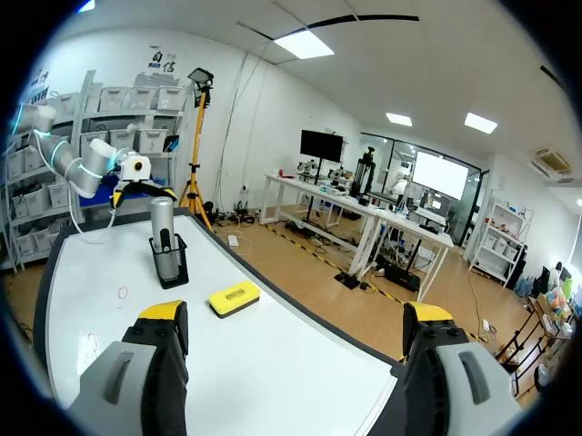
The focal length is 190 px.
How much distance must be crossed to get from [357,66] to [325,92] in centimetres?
149.3

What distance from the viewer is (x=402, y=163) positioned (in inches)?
192.40

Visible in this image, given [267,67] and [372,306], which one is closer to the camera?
[372,306]

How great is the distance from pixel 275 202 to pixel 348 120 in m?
3.249

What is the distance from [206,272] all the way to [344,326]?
4.024 ft

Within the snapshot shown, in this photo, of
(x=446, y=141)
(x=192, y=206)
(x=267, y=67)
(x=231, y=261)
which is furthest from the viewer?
(x=446, y=141)

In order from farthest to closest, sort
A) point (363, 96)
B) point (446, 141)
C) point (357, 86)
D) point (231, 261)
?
point (446, 141)
point (363, 96)
point (357, 86)
point (231, 261)

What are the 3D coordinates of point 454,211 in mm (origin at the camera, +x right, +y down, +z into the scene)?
(4589, -321, 4142)

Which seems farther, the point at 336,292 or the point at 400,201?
the point at 400,201

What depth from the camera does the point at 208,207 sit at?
2257 millimetres

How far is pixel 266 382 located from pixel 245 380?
3.2 centimetres

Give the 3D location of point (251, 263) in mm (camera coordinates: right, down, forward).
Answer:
(-442, 416, 1853)

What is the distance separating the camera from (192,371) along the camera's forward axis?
19.5 centimetres

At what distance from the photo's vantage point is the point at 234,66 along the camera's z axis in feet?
6.502

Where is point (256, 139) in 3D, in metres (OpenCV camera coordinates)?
(-0.627, -1.341, 2.857)

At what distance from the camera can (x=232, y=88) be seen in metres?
2.151

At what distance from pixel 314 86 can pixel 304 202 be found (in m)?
2.602

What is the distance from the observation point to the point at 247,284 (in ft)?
1.299

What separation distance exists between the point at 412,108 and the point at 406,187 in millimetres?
1990

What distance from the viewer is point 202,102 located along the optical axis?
1.364 metres

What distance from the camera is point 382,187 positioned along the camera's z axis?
17.816ft

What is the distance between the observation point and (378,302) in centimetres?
158.7

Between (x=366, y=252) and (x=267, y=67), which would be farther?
(x=267, y=67)
